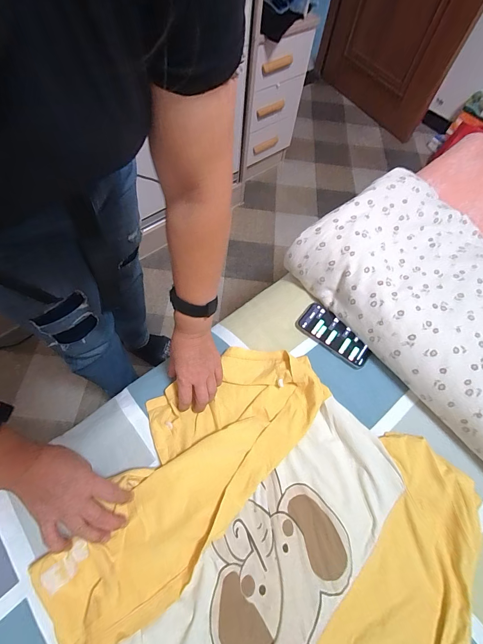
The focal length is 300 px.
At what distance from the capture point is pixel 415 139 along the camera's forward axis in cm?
183.1

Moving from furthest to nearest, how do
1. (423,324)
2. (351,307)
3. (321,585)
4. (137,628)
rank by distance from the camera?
(351,307)
(423,324)
(321,585)
(137,628)

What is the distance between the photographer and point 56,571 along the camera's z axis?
0.374 meters

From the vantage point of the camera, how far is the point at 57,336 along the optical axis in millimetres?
593

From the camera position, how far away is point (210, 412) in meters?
0.502

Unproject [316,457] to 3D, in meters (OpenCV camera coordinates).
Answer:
(0.120, 0.216, 0.477)

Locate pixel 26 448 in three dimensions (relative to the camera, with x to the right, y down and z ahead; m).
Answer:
(-0.255, 0.150, 0.353)

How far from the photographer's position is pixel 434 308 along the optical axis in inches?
20.42

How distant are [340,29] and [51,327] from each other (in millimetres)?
2317

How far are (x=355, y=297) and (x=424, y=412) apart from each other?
0.235m

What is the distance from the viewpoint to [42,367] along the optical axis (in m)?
1.054

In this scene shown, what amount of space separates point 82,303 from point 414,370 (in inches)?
24.24

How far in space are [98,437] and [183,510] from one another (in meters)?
0.175

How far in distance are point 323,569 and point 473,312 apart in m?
0.471

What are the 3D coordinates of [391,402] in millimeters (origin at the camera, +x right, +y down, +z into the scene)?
(266, 143, 527)

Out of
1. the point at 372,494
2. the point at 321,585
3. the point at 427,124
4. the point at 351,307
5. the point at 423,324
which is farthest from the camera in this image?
the point at 427,124

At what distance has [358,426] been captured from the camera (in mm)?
492

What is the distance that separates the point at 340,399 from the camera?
1.669ft

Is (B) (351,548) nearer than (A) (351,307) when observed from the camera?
Yes

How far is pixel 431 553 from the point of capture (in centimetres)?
43.0

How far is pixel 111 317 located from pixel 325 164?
1559 mm

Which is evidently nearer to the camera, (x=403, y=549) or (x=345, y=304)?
(x=403, y=549)

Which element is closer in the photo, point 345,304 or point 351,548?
point 351,548
